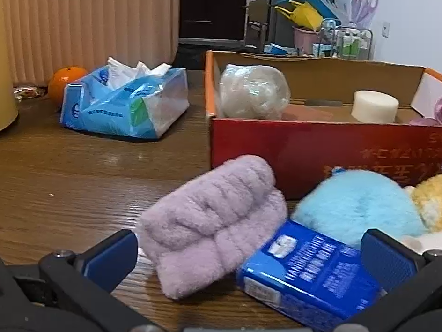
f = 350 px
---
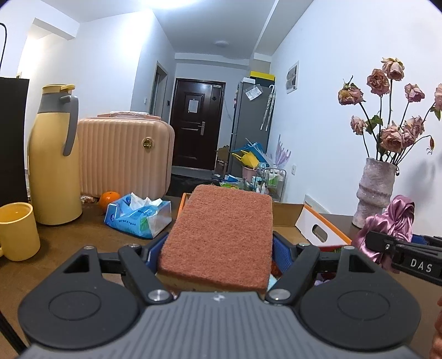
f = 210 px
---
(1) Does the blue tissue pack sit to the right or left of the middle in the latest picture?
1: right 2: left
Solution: 2
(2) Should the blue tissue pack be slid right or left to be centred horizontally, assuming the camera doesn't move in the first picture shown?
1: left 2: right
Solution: 1
